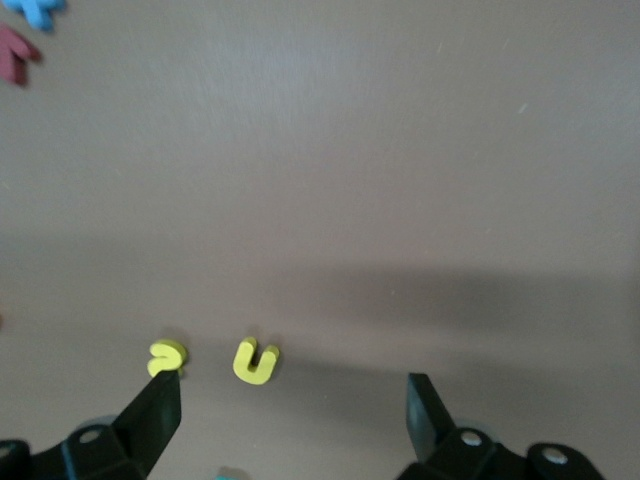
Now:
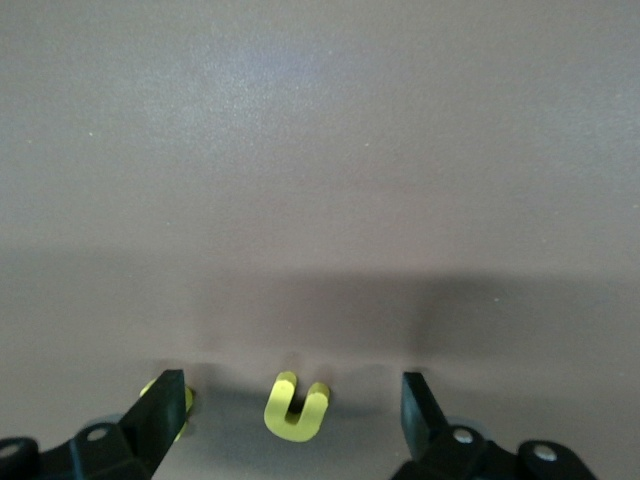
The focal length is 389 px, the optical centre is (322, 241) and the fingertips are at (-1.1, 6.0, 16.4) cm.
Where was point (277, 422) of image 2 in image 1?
[242, 370]
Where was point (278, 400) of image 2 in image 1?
[243, 356]
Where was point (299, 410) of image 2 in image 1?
[258, 363]
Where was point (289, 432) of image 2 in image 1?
[250, 377]
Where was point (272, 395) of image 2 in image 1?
[239, 352]
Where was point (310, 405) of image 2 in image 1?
[264, 359]
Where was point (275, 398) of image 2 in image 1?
[241, 354]
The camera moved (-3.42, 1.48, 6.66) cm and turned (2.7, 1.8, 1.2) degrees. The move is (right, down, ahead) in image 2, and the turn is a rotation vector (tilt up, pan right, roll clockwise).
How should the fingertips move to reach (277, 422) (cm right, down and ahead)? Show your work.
Same point in image 1: (242, 370)
Lens distortion: small
With the camera's turn undone = (242, 370) rotated by (-2.7, -1.8, -1.2) degrees = (231, 394)
Disparity in x = 231 - 277 = -46 px
Pixels from centre = 231 - 322 = -91 px
Depth = (focal length * move right - pixels from centre * move ahead) / disparity = (389 * (-3.42) - (-91) * 6.66) / (-46) = (-1330.38 - (-606.06)) / (-46) = -724.32 / (-46) = 15.7 cm
Right of the camera = (x - centre x) * depth / focal length = (277 - 322) * 15.7 / 389 = -1.8 cm
Down from the camera = (y - centre y) * depth / focal length = (422 - 241) * 15.7 / 389 = 7.3 cm
From the fingertips = (right, down, depth) - fingertips = (-1.8, 7.3, 15.7) - (-1.1, 6.0, 16.4) = (-0.7, 1.3, -0.7) cm
If I closed now, would that point be between the fingertips? maybe
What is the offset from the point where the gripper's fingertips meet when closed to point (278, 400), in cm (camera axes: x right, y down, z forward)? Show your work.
Same point in image 1: (243, 356)
Lens distortion: small
With the camera's turn undone = (243, 356) rotated by (-2.7, -1.8, -1.2) degrees = (232, 379)
Disparity in x = 232 - 278 = -46 px
Pixels from centre = 232 - 322 = -90 px
Depth = (focal length * move right - pixels from centre * move ahead) / disparity = (389 * (-3.42) - (-90) * 6.66) / (-46) = (-1330.38 - (-599.4)) / (-46) = -730.98 / (-46) = 15.9 cm
Right of the camera = (x - centre x) * depth / focal length = (278 - 322) * 15.9 / 389 = -1.8 cm
Down from the camera = (y - centre y) * depth / focal length = (400 - 241) * 15.9 / 389 = 6.5 cm
From the fingertips = (right, down, depth) - fingertips = (-1.8, 6.5, 15.9) - (-1.1, 6.0, 16.4) = (-0.7, 0.5, -0.5) cm
If I closed now, would that point be between the fingertips? yes
